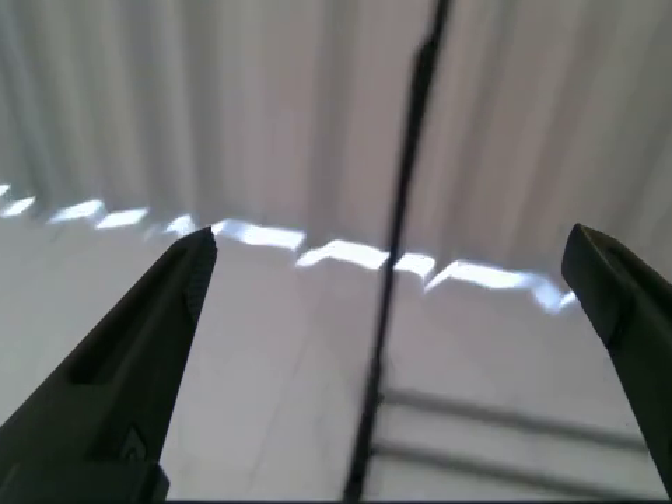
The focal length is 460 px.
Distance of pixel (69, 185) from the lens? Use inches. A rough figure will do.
About 61 inches.
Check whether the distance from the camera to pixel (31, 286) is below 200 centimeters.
Yes.
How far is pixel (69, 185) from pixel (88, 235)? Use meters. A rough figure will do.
Roughly 0.22 meters.
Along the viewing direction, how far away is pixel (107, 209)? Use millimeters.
I'd estimate 1582 millimeters.
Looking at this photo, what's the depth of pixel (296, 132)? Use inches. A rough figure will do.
It's roughly 54 inches from the lens.
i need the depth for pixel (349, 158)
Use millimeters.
About 1400 millimeters from the camera.
